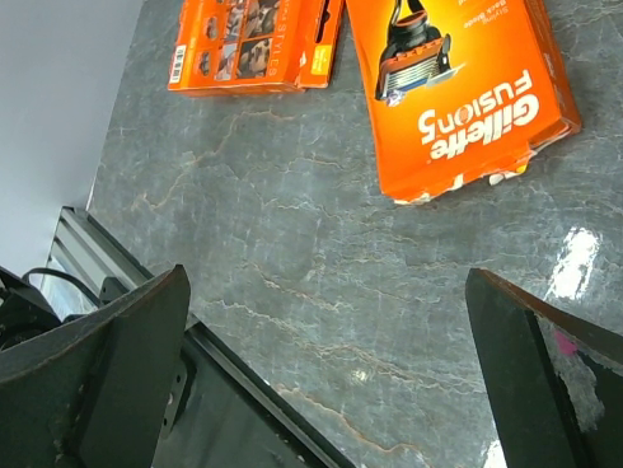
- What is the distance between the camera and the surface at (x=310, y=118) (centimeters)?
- About 35.5 cm from the camera.
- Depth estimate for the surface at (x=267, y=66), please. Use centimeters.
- About 35.7 cm from the camera.
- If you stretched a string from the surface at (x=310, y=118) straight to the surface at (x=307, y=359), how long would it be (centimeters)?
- Roughly 16.6 cm in a straight line.
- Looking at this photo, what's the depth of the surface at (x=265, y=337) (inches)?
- Around 14.3 in.
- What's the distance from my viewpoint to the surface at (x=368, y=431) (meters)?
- It's 0.288 m away.
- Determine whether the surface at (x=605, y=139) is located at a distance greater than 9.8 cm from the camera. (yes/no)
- yes
